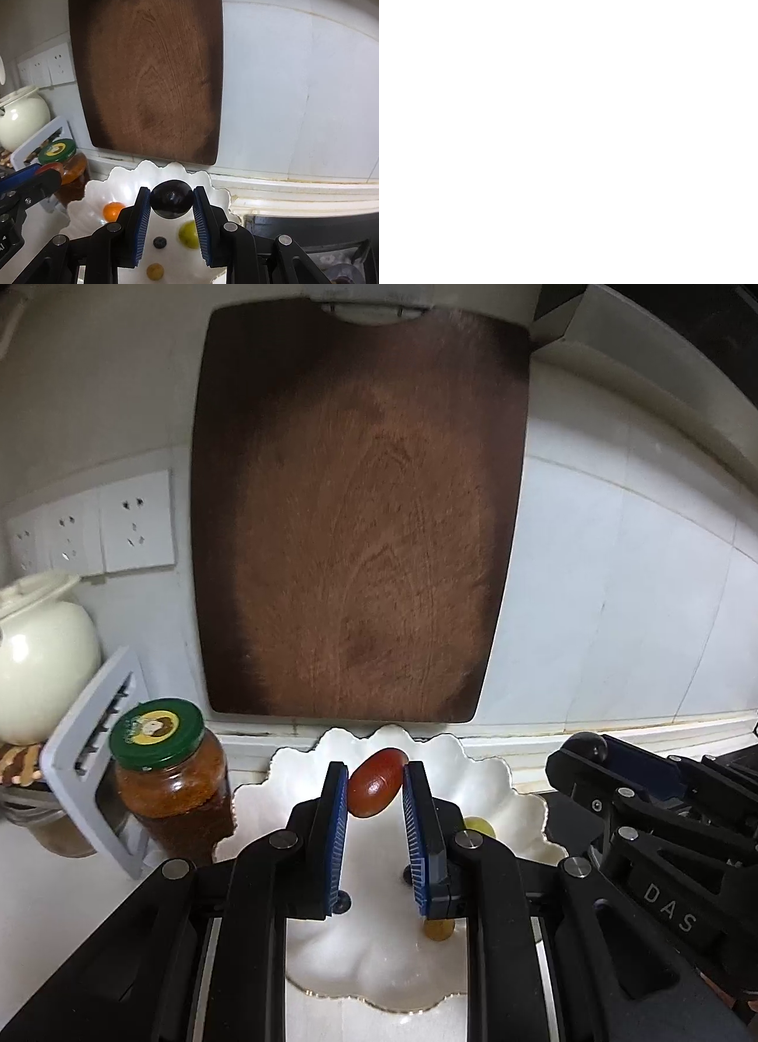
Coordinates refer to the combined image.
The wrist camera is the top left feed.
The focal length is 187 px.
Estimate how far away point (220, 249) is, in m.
0.069
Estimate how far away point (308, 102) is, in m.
0.239
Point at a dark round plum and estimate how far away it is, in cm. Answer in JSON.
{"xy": [171, 203], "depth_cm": 10.8}
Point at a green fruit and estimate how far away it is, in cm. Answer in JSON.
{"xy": [188, 234], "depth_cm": 25.6}
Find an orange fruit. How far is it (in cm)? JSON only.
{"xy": [112, 211], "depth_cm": 30.5}
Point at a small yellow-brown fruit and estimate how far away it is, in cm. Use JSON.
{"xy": [154, 271], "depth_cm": 22.0}
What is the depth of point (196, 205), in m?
0.105
